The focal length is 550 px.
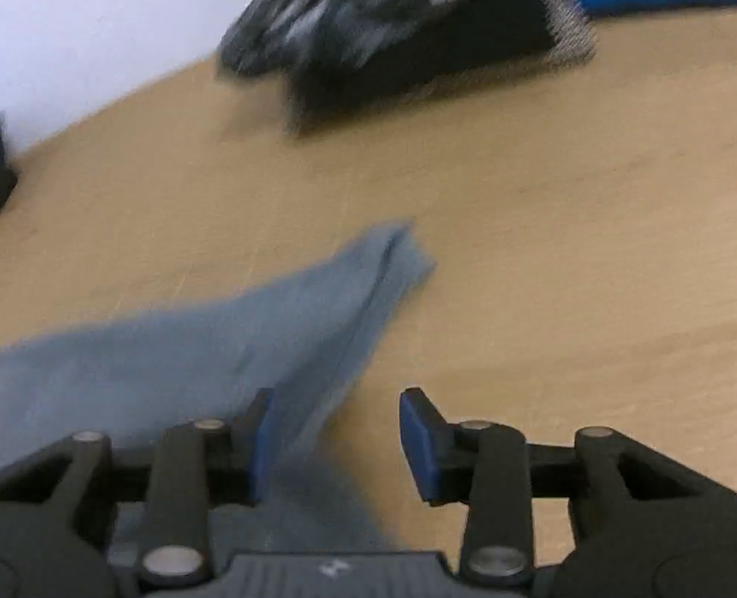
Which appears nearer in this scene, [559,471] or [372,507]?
[559,471]

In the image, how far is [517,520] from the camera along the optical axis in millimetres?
69

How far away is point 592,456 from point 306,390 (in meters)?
0.21

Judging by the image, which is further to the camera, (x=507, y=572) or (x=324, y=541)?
(x=324, y=541)

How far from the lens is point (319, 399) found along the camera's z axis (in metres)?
0.28

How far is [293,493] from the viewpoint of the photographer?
247 mm

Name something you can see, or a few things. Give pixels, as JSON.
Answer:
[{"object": "grey garment", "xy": [209, 345]}]

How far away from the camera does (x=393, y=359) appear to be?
0.946ft

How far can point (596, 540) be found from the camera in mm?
62

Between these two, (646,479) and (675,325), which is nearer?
(646,479)

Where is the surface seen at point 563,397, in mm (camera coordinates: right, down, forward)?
(87, 43, 235)

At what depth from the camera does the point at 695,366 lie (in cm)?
22.0

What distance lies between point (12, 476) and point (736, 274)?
29.5 cm

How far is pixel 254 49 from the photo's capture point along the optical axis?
1.330 ft

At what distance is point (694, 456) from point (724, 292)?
0.282 feet

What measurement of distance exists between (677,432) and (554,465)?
0.506 ft

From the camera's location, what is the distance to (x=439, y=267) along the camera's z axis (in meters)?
0.32

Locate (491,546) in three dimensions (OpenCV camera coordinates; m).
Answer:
(0.016, 0.031, 0.063)
